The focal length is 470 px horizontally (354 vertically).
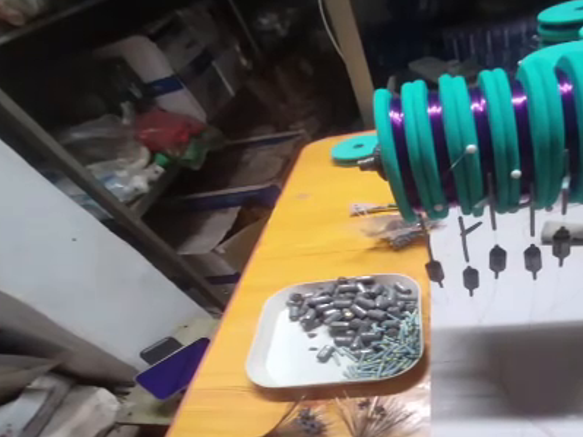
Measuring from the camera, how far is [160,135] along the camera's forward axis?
1.314 metres

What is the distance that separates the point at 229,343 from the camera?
1.291 feet

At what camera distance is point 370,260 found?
432 millimetres

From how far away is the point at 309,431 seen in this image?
26.6 centimetres

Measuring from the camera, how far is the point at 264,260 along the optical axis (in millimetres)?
496

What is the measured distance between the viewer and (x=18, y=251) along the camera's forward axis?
0.859 meters

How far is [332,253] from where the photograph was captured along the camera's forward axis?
466 millimetres

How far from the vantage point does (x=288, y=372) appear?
1.104ft

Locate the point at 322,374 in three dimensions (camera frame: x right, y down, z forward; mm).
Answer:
(20, 152, 323)

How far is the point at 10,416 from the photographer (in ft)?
2.766
